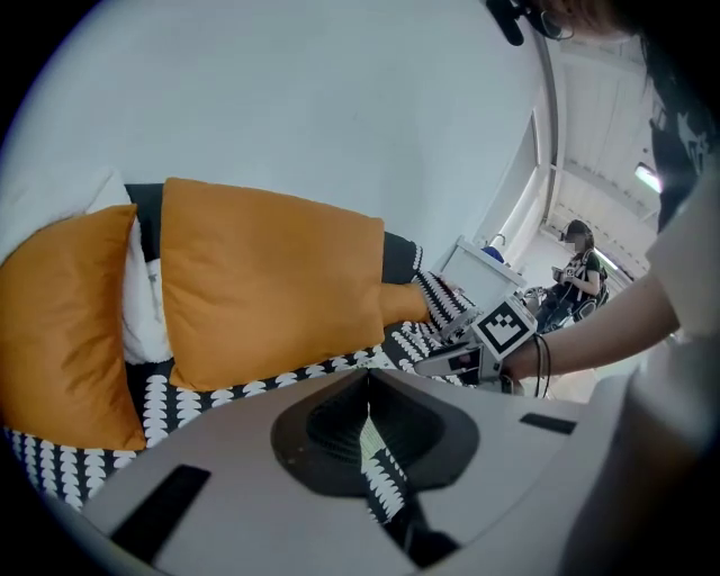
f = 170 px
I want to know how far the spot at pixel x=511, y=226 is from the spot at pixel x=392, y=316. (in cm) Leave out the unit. 263.1
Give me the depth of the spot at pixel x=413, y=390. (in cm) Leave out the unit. 7.6
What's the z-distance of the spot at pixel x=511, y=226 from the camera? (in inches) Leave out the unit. 74.2
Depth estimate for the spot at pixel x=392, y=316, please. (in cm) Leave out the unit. 54.5
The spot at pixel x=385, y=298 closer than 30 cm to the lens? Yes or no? No
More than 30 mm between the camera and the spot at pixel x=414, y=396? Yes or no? Yes
